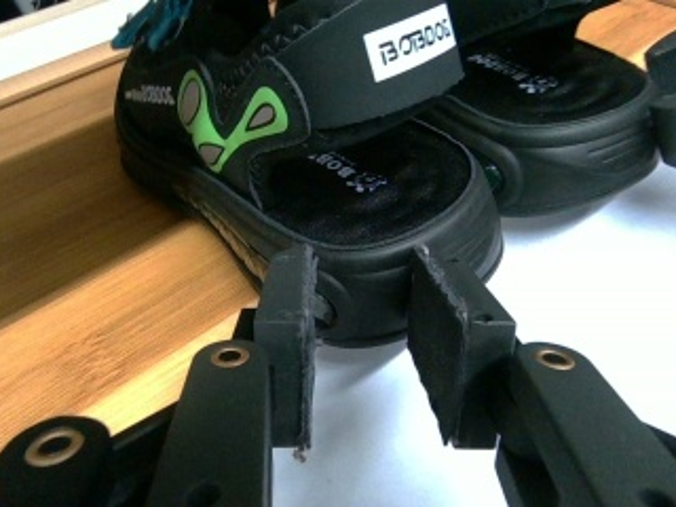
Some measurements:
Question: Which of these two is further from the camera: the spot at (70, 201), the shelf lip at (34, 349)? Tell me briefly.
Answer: The spot at (70, 201), I'd say.

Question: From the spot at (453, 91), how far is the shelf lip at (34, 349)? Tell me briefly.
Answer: Roughly 15.9 cm in a straight line.

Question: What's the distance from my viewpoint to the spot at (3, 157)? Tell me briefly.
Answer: 20.5 cm from the camera.

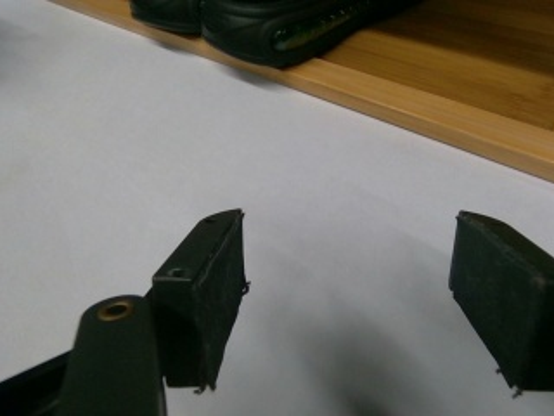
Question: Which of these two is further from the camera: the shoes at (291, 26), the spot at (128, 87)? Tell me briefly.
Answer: The spot at (128, 87), I'd say.

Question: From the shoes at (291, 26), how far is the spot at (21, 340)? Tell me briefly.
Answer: Roughly 18.6 cm in a straight line.

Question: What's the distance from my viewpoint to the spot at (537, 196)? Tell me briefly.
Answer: 14.5 cm from the camera.

